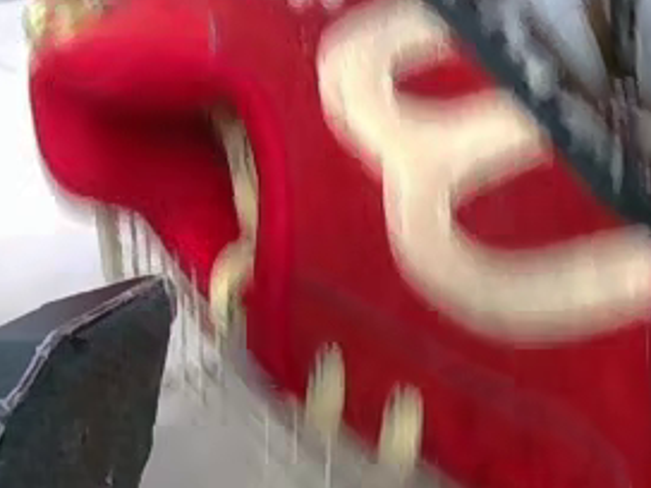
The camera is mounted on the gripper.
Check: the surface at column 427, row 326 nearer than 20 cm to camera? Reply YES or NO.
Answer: YES.
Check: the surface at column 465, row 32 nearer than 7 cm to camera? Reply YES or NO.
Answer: NO.
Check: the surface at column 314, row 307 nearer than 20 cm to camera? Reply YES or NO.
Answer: YES.
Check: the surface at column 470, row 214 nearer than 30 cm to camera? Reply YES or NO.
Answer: YES.
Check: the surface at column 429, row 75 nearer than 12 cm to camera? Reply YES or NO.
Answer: NO.
